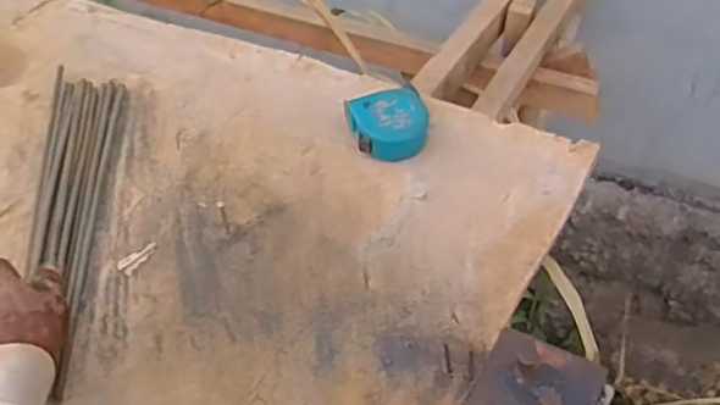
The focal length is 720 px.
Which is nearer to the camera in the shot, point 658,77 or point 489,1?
point 489,1

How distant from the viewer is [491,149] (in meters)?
0.76

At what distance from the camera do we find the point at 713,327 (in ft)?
5.10

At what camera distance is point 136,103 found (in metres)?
0.85

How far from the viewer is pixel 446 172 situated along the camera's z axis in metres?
0.74

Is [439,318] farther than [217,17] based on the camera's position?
No

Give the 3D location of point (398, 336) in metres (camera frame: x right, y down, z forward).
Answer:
(0.033, 0.114, 0.617)

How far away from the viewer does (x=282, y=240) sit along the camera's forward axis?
0.69m

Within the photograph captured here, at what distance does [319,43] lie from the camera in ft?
4.00

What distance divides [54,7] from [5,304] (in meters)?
0.63

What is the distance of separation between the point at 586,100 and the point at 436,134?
0.38 m

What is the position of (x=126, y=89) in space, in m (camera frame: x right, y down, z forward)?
(-0.279, -0.135, 0.861)

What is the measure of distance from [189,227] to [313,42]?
0.59 metres

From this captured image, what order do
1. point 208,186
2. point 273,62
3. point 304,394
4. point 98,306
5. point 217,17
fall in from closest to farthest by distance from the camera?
point 304,394 < point 98,306 < point 208,186 < point 273,62 < point 217,17

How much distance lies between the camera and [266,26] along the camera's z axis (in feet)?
4.04

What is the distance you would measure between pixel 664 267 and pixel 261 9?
0.98 meters

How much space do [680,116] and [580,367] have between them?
930mm

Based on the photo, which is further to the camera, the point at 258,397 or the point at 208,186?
the point at 208,186

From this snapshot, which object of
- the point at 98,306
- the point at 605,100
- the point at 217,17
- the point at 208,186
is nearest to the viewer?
the point at 98,306

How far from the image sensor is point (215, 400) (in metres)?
0.59

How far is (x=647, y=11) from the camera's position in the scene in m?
1.25

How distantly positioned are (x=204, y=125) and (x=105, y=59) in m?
0.20

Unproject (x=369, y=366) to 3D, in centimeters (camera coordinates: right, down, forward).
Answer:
(0.8, 13.6, 59.8)
